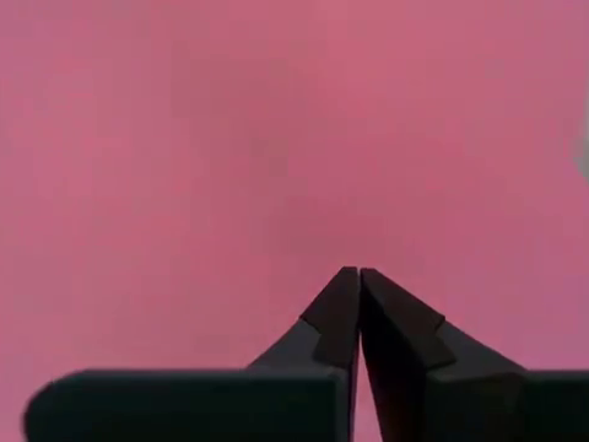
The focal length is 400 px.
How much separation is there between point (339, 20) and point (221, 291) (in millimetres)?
99

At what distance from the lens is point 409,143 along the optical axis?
132mm

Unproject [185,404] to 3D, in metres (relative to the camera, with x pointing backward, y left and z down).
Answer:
(-0.035, 0.009, 0.016)

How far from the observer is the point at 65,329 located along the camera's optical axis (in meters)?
0.14

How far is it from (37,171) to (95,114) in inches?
1.05

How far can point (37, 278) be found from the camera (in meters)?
0.14

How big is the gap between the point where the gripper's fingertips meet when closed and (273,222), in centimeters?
4.2

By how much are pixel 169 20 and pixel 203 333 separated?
10.4 cm

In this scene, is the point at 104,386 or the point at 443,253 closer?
the point at 104,386

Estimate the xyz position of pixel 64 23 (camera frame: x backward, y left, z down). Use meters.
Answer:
(-0.135, 0.075, -0.064)

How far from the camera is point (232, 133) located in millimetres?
134

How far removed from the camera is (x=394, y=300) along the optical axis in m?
0.08

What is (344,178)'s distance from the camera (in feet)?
0.44

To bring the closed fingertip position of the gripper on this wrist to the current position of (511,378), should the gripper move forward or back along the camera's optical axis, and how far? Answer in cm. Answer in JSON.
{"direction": "back", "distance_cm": 7.1}

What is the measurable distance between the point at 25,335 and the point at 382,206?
12.7 cm

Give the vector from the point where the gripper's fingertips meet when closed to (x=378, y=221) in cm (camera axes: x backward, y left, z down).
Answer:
(-2.5, -0.9, -1.9)

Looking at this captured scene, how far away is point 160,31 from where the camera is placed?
0.440 ft

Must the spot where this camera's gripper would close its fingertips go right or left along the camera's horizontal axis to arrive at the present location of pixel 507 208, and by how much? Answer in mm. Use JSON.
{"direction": "right", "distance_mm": 53}

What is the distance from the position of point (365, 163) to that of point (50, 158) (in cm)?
10.4

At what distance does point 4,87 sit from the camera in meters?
0.14

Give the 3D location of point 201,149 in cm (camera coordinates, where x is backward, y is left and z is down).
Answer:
(-13.5, 3.0, -2.4)

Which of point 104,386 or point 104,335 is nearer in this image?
point 104,386

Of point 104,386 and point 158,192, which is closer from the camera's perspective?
point 104,386

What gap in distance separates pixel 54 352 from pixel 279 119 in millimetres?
108

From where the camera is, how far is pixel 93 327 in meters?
0.14
